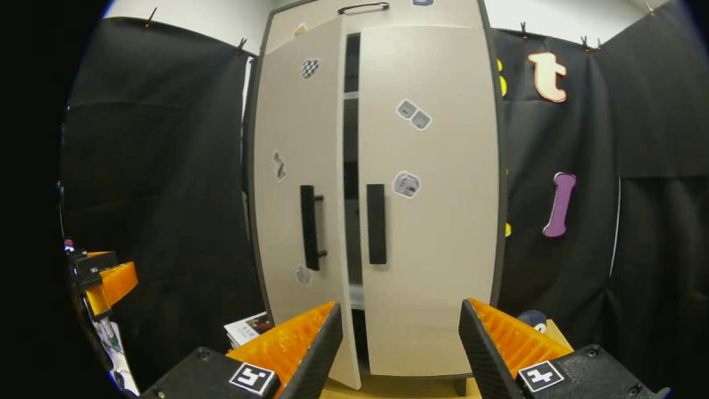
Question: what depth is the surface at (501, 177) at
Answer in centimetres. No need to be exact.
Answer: Its depth is about 40 cm.

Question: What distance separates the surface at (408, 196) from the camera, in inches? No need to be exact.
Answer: That's 16 in.

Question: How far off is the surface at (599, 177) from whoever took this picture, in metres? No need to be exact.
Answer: 0.75 m.

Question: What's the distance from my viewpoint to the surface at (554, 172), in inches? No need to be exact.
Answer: Roughly 32 in.

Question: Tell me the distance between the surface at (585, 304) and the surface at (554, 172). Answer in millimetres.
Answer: Around 739 mm.

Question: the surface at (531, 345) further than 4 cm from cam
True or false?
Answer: true

